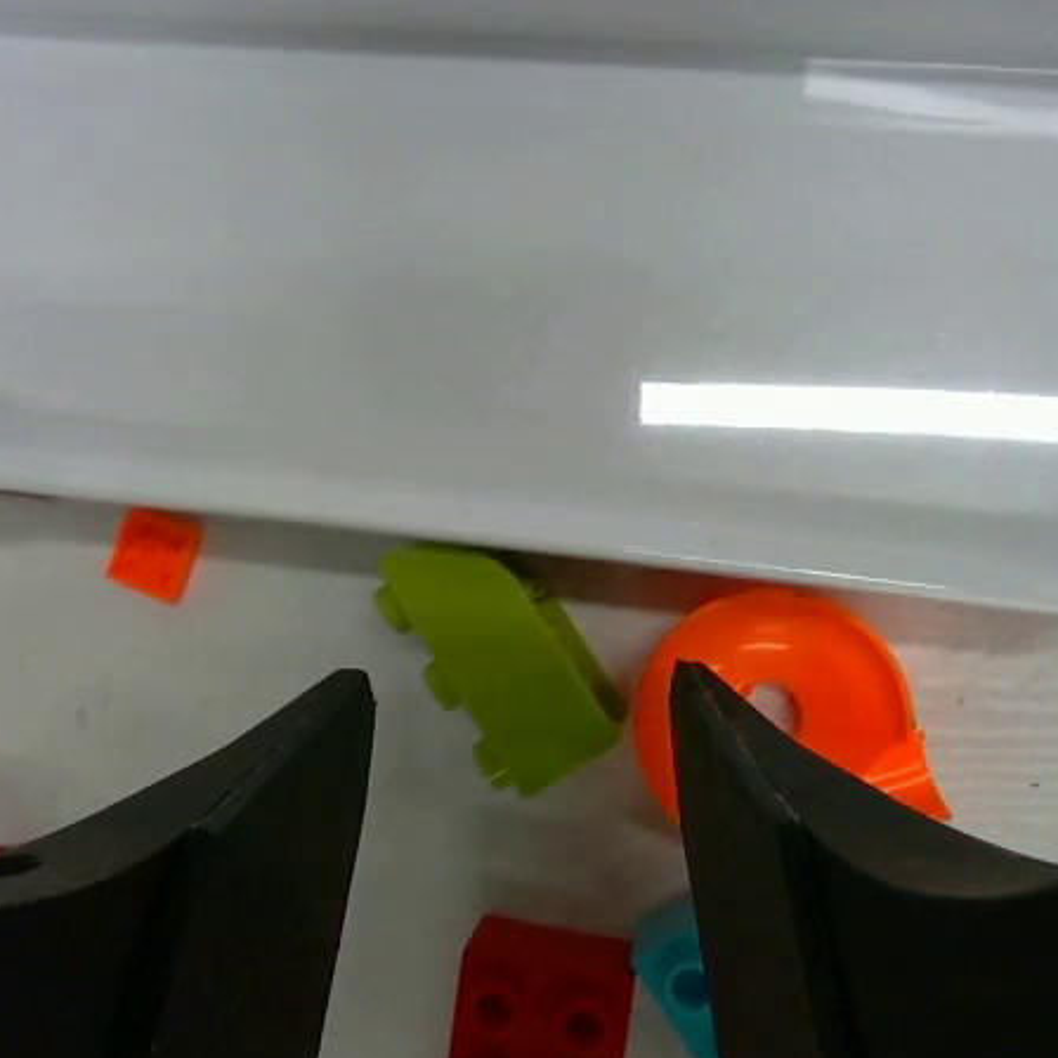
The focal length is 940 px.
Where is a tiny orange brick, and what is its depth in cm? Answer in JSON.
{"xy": [157, 549], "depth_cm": 19.3}
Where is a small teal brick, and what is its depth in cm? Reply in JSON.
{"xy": [667, 948], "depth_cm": 16.8}
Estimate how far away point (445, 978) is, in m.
0.19
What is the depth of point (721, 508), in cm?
17.9
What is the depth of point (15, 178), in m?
0.20
